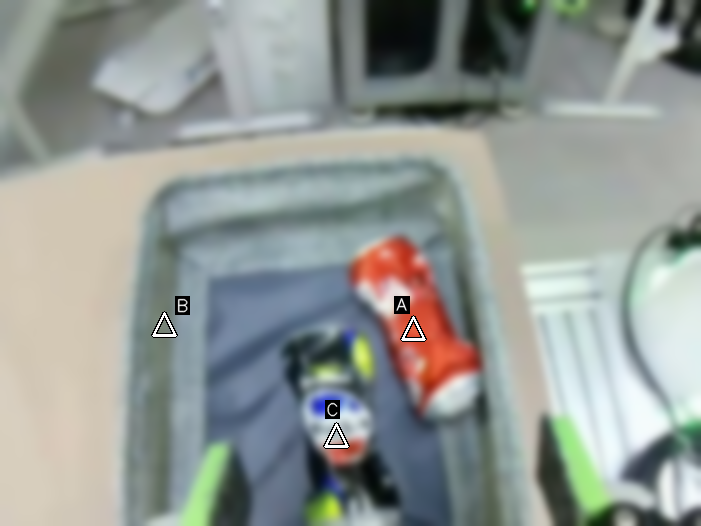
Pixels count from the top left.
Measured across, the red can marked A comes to 4.4 centimeters.
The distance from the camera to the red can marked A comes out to 34.5 centimeters.
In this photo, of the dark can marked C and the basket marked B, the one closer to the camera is the dark can.
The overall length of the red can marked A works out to 12.9 centimeters.
